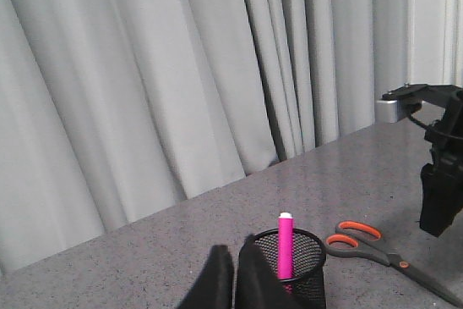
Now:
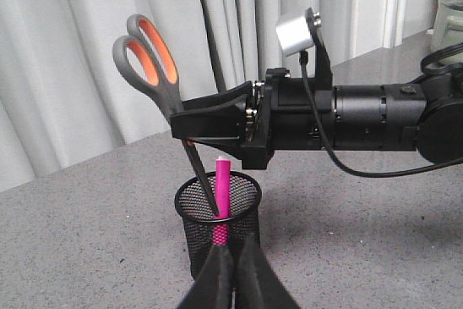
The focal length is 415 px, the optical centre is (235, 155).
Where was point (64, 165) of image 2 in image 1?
[131, 220]
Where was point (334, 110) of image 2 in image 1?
moved
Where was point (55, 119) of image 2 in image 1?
[124, 177]
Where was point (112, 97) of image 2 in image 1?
[176, 154]
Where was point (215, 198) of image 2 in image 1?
[278, 256]
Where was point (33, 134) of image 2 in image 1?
[104, 191]
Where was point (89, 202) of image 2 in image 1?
[155, 257]
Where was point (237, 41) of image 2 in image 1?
[293, 97]
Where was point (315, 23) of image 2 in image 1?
moved
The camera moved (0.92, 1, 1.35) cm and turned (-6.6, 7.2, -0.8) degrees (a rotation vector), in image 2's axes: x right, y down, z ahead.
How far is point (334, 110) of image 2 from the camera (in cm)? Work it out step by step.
Match in image 1: it moved, so can't triangulate
Estimated depth ≈ 32.0 cm
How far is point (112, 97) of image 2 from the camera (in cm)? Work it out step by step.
Match in image 1: (176, 154)
Lens distortion: small
With the camera's turn undone = (176, 154) rotated by (6.6, -7.2, 0.8) degrees = (121, 104)
Parallax in x = 121 - 112 = 9 px, too small to triangulate
Estimated depth ≈ 70.3 cm
